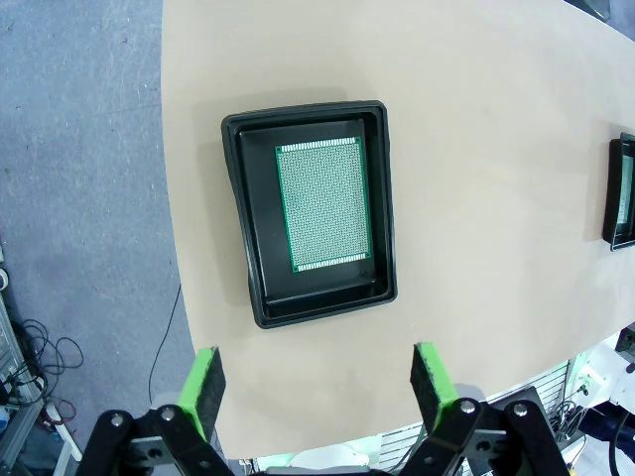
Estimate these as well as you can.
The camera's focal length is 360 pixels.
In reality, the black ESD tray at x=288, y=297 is 132 millimetres wide.
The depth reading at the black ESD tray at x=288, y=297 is 345 millimetres.
